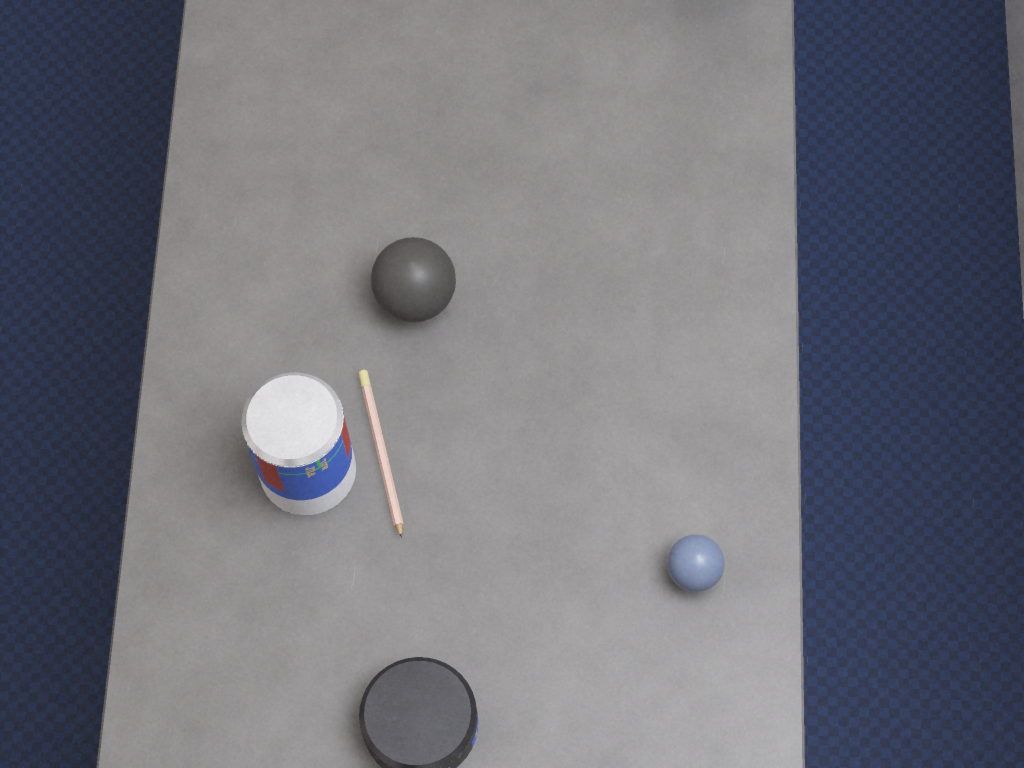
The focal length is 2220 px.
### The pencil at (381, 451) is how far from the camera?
5.6 feet.

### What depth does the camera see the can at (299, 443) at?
5.3 feet.

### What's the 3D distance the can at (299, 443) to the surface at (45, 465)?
2.8 feet.

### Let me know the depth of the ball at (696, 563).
5.3 feet.

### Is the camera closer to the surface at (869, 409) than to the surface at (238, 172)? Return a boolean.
False

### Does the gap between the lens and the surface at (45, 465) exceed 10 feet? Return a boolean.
False

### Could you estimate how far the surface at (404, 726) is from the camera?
5.2 feet.

